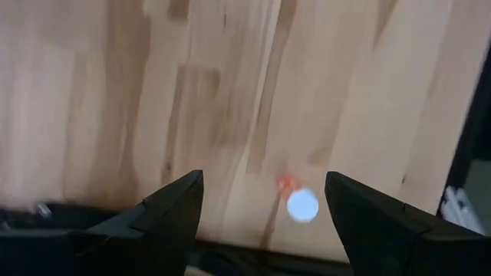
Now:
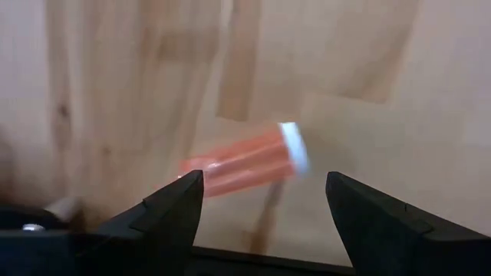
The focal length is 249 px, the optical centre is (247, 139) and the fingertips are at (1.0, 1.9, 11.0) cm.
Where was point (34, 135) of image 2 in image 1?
[152, 178]
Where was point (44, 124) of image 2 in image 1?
[157, 173]
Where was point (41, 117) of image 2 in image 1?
[156, 170]
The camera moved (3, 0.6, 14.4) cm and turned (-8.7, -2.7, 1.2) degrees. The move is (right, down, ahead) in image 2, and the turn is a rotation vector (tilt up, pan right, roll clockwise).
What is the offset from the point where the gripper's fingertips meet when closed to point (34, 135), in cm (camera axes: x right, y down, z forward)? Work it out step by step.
Same point in image 1: (152, 178)
Lens distortion: small
Corrected for the turn = (152, 178) rotated by (8.7, 2.7, -1.2) degrees = (167, 141)
Disparity in x = 167 − 34 = 133 px
Pixels from centre = 167 − 247 = -80 px
Depth = (focal length × move right − pixels from centre × move ahead) / disparity = (249 × 3 − (-80) × 14.4) / 133 = (747 − (-1152)) / 133 = 1899 / 133 = 14.3 cm
Right of the camera ≈ -12.4 cm
Down from the camera ≈ -0.3 cm
Offset = (right, down, depth) − fingertips = (-12.4, -0.3, 14.3) − (1.0, 1.9, 11.0) = (-13.4, -2.2, 3.3) cm
Would closing now pinch that exact spot? no
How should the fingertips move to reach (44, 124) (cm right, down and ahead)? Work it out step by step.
Same point in image 1: (157, 173)
Lens distortion: small
Corrected for the turn = (157, 173) rotated by (8.7, 2.7, -1.2) degrees = (171, 136)
Disparity in x = 171 − 44 = 127 px
Pixels from centre = 171 − 247 = -76 px
Depth = (focal length × move right − pixels from centre × move ahead) / disparity = (249 × 3 − (-76) × 14.4) / 127 = (747 − (-1094.4)) / 127 = 1841.4 / 127 = 14.5 cm
Right of the camera ≈ -12.0 cm
Down from the camera ≈ -0.9 cm
Offset = (right, down, depth) − fingertips = (-12.0, -0.9, 14.5) − (1.0, 1.9, 11.0) = (-13.0, -2.8, 3.5) cm
Would closing now pinch that exact spot? no
